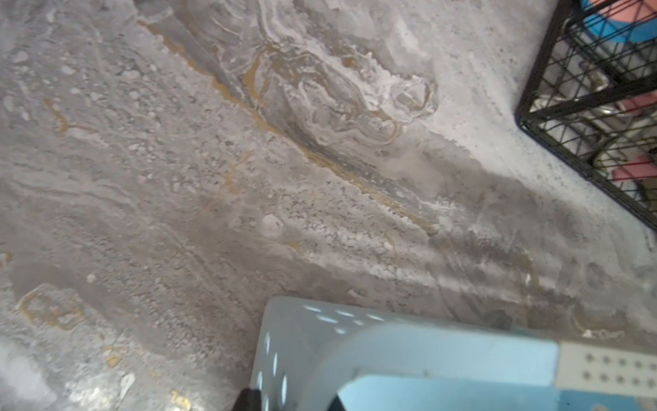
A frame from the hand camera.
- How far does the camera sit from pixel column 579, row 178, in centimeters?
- Roughly 21.3 centimeters.
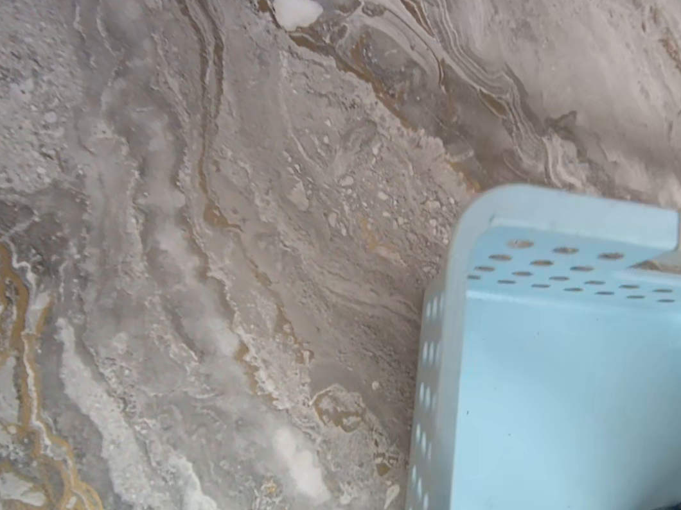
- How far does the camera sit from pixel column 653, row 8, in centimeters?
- Roughly 21.3 centimeters.
